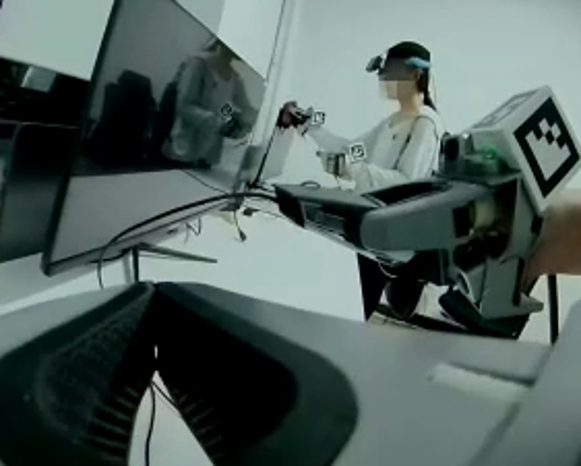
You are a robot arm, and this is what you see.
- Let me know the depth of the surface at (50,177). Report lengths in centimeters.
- 39.5 cm.
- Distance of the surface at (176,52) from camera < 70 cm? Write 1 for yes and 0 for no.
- 1
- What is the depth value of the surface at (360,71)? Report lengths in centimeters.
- 215.6 cm.
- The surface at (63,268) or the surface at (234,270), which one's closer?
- The surface at (63,268).
